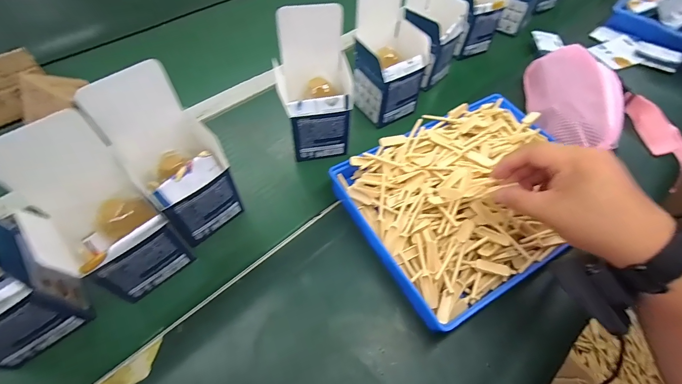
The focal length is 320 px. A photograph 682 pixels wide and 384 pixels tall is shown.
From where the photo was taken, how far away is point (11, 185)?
281mm

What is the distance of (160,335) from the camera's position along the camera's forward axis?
1.109ft

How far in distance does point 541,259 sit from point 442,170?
0.496 feet

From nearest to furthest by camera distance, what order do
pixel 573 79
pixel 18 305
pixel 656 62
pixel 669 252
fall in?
pixel 669 252 → pixel 18 305 → pixel 573 79 → pixel 656 62

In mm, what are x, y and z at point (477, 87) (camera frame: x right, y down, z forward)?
(267, -204, 628)

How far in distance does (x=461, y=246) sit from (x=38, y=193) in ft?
1.422

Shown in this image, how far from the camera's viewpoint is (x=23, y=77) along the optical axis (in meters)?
0.458

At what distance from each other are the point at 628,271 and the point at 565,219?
57 millimetres

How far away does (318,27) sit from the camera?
40.1 centimetres

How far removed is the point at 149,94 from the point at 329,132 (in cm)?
21.6

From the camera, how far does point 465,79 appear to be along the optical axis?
2.108 feet

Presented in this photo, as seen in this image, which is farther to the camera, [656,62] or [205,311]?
[656,62]

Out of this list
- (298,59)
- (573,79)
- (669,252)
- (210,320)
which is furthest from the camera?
(573,79)

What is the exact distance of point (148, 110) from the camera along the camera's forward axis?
33.9cm

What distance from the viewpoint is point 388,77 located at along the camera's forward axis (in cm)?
45.4

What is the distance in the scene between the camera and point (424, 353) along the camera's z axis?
34.4 centimetres

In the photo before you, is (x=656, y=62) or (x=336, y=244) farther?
(x=656, y=62)

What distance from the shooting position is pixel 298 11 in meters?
0.382

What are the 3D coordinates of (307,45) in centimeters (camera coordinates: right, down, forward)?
(-4.3, -19.0, 41.5)

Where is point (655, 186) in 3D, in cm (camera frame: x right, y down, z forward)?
(51.3, -0.9, 52.4)

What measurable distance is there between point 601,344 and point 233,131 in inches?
35.16

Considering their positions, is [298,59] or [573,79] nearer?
[298,59]

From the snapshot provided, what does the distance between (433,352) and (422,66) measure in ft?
1.263
